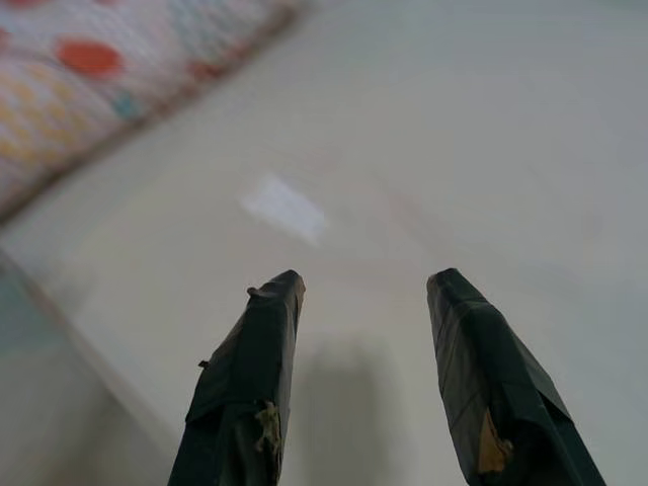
How far does the spot at 20,140 lie from the point of view of this shot?

About 42.3 cm from the camera.

What's the range from the camera to the spot at 100,98?

46.4 cm from the camera.

From this vantage point, how far off is the spot at 111,360?

It's roughly 36.1 cm from the lens.

Depth of the spot at 299,239 from the viewer?

Depth: 40.9 cm.

Work out how much farther the spot at 194,111 lies from the camera than the spot at 358,371 does.

23.1 cm farther.

Camera-to-spot at 244,48 range?

About 57.0 cm.

